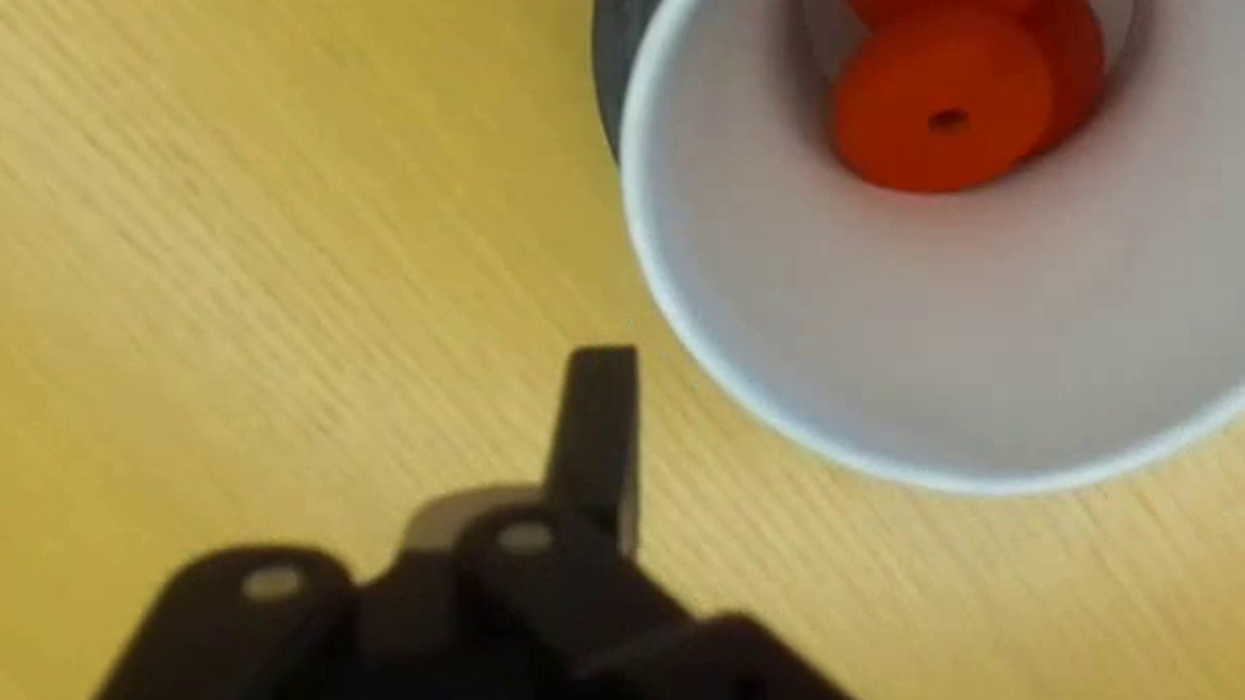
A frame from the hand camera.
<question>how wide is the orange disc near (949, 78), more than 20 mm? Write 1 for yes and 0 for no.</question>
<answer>1</answer>
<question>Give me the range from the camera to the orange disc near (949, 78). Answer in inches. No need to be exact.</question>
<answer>About 9 in.</answer>
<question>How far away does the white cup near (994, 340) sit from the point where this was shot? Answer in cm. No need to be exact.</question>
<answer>About 22 cm.</answer>
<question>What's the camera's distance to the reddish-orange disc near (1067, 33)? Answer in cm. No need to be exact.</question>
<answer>About 26 cm.</answer>
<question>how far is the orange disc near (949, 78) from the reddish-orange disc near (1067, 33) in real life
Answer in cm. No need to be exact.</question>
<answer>About 3 cm.</answer>
